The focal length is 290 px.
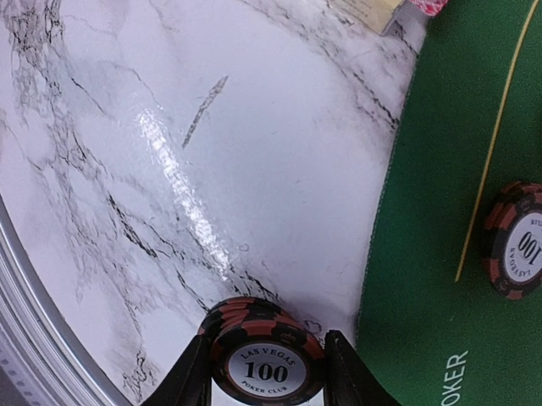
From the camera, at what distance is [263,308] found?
0.097 m

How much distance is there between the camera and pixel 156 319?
0.111 metres

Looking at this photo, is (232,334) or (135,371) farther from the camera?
(135,371)

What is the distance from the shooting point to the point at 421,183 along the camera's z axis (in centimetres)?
8.8

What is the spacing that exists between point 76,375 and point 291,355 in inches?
5.60

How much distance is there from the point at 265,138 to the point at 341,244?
4.4cm

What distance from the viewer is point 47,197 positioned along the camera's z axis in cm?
10.9

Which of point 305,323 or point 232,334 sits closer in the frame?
point 232,334

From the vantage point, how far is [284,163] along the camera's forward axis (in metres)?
0.094

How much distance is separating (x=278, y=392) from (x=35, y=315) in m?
0.144

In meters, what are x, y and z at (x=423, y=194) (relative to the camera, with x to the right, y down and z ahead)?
(0.054, -0.002, 0.089)

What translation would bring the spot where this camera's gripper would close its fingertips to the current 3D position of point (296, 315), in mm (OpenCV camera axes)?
(11, -9, 9)

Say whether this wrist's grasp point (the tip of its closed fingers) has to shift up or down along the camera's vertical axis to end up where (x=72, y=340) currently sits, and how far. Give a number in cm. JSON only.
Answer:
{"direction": "down", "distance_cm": 2.4}

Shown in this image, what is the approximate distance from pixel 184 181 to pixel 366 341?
9.1cm

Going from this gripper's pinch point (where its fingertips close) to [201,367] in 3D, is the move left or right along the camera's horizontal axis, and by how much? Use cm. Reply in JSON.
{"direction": "left", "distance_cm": 1.9}

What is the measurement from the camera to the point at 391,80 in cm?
8.6

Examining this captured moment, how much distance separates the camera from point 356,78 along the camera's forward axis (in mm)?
87

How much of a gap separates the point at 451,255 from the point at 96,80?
152 mm

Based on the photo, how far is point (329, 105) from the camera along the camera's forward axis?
0.090 m

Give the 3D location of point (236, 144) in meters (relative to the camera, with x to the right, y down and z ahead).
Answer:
(-0.009, -0.019, 0.095)

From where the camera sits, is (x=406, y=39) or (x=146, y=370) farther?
(x=146, y=370)

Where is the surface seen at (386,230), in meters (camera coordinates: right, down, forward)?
(0.041, 0.010, 0.092)

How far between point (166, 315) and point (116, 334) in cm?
3.4

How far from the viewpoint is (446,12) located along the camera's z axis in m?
0.076

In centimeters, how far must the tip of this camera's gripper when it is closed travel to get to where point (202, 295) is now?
3.2
